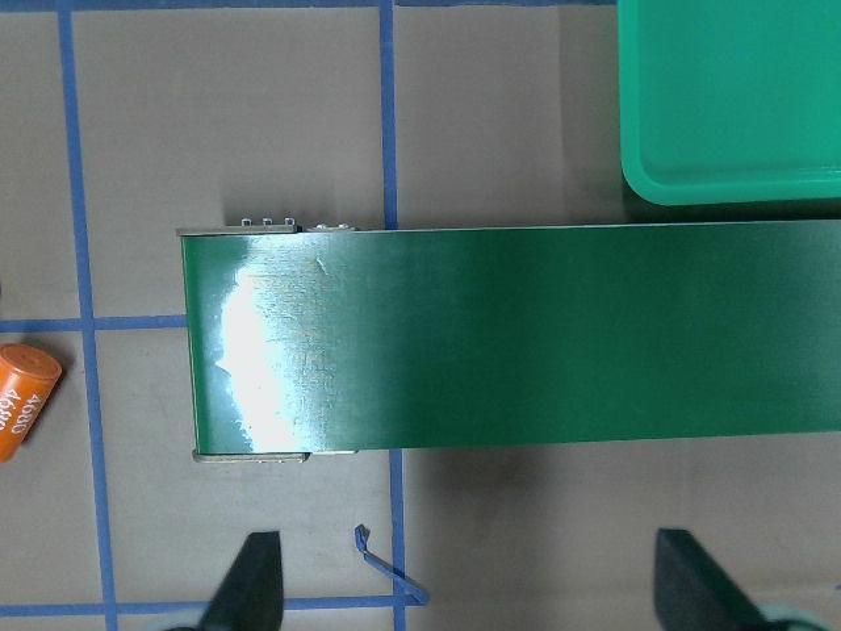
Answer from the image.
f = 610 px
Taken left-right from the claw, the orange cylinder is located 30 centimetres left.
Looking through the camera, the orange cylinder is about 44 centimetres away.
